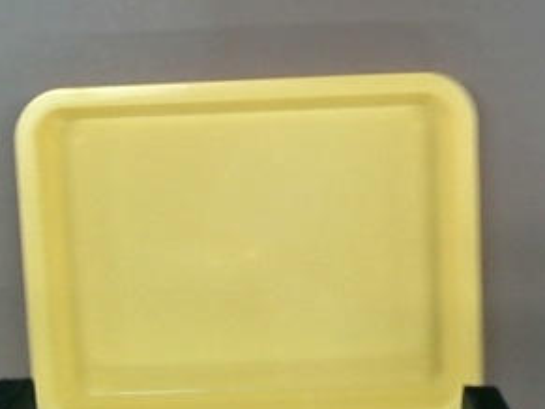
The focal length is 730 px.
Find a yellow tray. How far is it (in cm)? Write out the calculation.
Location: (251, 250)
Edge pixels: (24, 267), (479, 248)
Size in pixels = sqrt((479 - 24)**2 + (267 - 248)**2) = 455 px
Actual size ~ 33.4 cm
Depth = focal length * actual size / size in pixels = 730 * 33.4 / 455 = 53.6 cm
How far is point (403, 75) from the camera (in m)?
0.52
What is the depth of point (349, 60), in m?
0.55
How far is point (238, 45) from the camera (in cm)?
54.9
